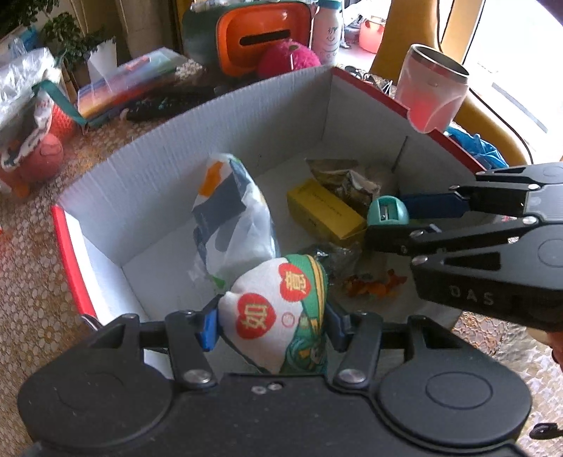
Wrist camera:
> Estimate the offset from the camera to the small plush face toy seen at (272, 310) in cm, expressed along x right, y down, z forward.
-0.1, 3.2, 11.8
